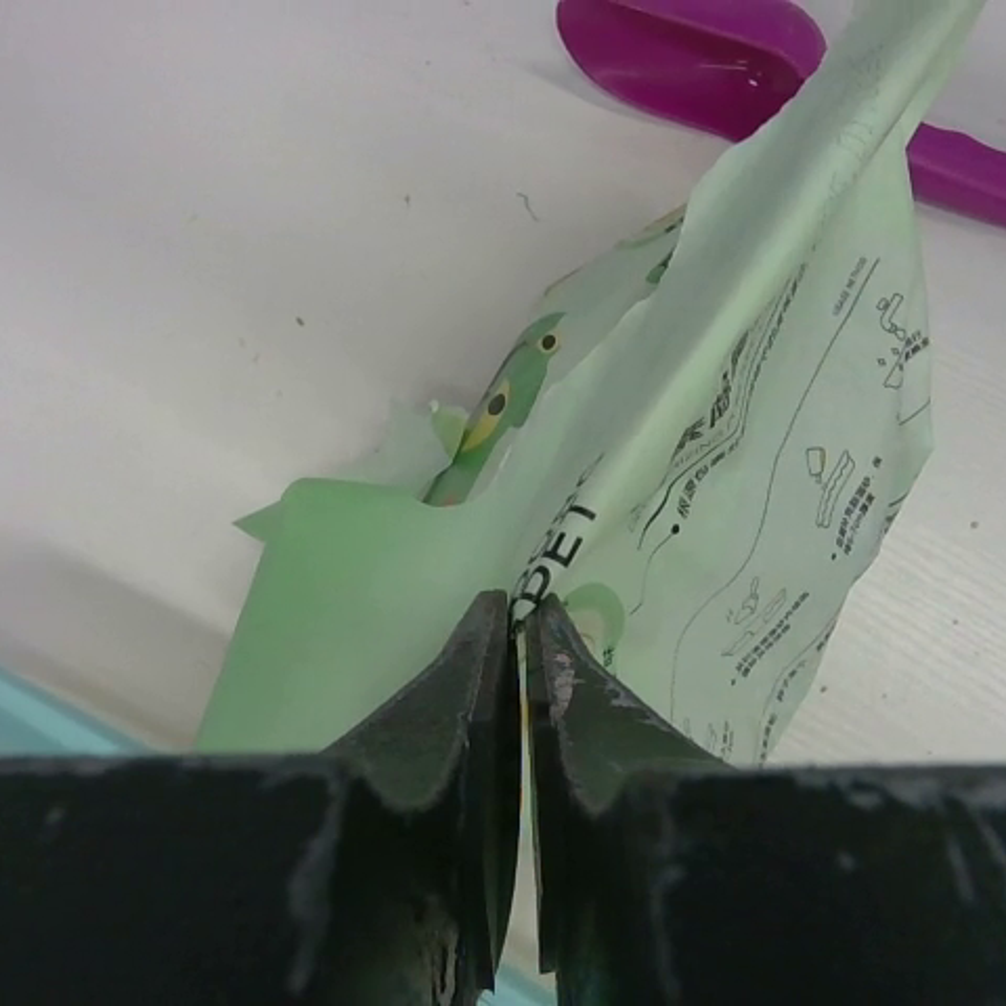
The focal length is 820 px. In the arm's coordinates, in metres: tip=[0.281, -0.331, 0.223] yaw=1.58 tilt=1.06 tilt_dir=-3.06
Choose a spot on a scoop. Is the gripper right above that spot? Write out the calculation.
Scoop: at (705, 63)
Where the gripper would land: (587, 630)
Offset right in the image ≈ 0.057 m
Offset up in the image ≈ 0.231 m
Image right, in the arm's axes = (cos(yaw), sin(yaw)) = (cos(1.58), sin(1.58)) = (-0.009, 1.000)
Image up, in the arm's axes = (-sin(yaw), cos(yaw)) = (-1.000, -0.009)
Move = offset right * image right + offset up * image up = 0.057 * (-0.009, 1.000) + 0.231 * (-1.000, -0.009) = (-0.232, 0.055) m
New position = tip + move = (0.281, -0.331) + (-0.232, 0.055) = (0.049, -0.276) m
Length of the move = sqrt((-0.232)^2 + 0.055^2) = 0.238 m
Lined up (within 0.02 m)? 0.238 >= 0.02, so no
